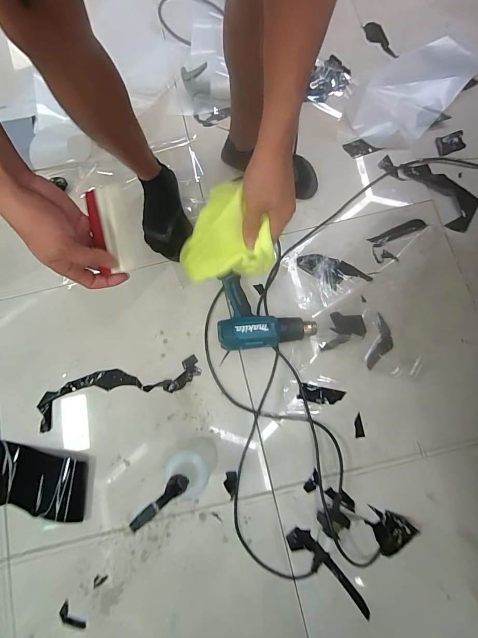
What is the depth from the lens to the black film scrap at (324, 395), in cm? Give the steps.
Edges: (302, 387), (345, 395)
Physical size across the line of sight ~ 10.5 cm
Size in the image = sqrt((345 - 302)**2 + (395 - 387)**2) = 44 px
Focal length ~ 330 px
Distance = focal length * physical size / size in the image = 330 * 10.5 / 44 = 78.8 cm
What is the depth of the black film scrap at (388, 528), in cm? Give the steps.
Edges: (369, 506), (406, 545)
Physical size across the line of sight ~ 11.7 cm
Size in the image = sqrt((406 - 369)**2 + (545 - 506)**2) = 54 px
Distance = focal length * physical size / size in the image = 330 * 11.7 / 54 = 71.5 cm
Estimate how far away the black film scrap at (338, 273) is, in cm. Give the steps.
Edges: (296, 258), (372, 280)
Physical size across the line of sight ~ 20.4 cm
Size in the image = sqrt((372 - 296)**2 + (280 - 258)**2) = 79 px
Distance = focal length * physical size / size in the image = 330 * 20.4 / 79 = 85.2 cm
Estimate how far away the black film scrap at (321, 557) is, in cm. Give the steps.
Edges: (291, 530), (367, 620)
Physical size across the line of sight ~ 25.1 cm
Size in the image = sqrt((367 - 291)**2 + (620 - 530)**2) = 118 px
Distance = focal length * physical size / size in the image = 330 * 25.1 / 118 = 70.2 cm
